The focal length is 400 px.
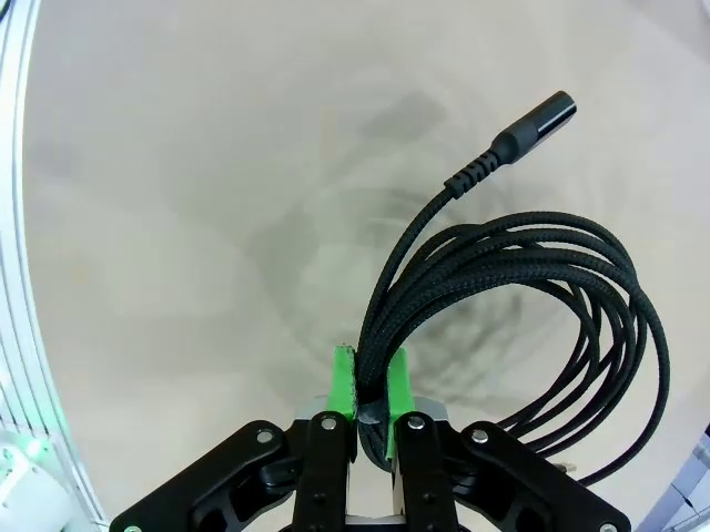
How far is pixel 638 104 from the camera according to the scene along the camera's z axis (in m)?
0.173

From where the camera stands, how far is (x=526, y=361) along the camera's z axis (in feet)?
0.715

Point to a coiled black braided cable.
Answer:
(520,276)

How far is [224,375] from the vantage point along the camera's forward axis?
0.202m

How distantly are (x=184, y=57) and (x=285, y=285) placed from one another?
0.116 meters

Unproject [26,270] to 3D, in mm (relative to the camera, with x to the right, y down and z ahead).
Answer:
(-329, -3, 309)

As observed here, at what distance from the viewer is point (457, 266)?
124 mm

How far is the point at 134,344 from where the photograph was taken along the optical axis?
0.628 feet

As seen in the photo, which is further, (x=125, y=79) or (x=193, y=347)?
(x=193, y=347)

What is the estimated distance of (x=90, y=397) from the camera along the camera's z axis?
20.0cm

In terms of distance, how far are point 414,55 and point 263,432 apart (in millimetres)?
158

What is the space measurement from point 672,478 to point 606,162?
38.6 cm

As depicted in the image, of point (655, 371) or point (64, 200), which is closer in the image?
point (64, 200)

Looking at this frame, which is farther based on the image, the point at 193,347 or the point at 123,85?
the point at 193,347

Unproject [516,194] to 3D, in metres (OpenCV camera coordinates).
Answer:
(0.078, -0.039, 0.184)

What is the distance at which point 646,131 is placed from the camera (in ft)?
0.583

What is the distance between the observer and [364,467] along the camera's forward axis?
233 mm

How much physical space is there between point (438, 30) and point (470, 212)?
86 millimetres
